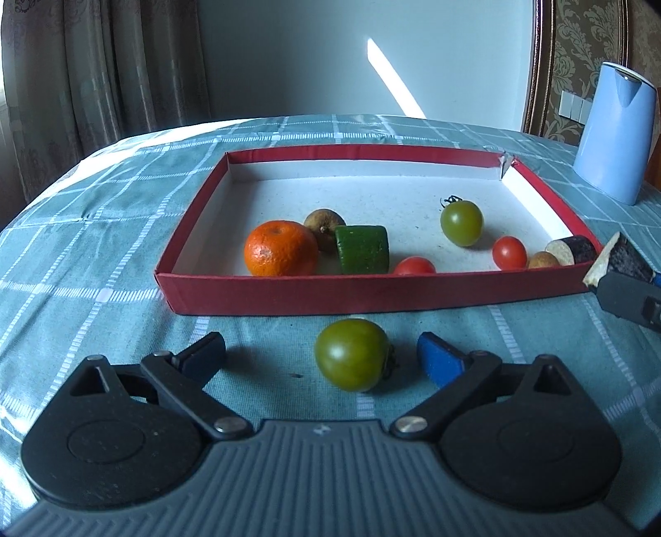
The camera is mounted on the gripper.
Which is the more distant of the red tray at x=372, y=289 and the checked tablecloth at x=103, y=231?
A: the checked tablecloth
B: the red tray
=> A
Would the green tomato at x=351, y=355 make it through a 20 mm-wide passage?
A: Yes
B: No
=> B
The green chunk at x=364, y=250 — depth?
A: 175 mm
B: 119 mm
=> A
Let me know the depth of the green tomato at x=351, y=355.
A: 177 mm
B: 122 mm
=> B
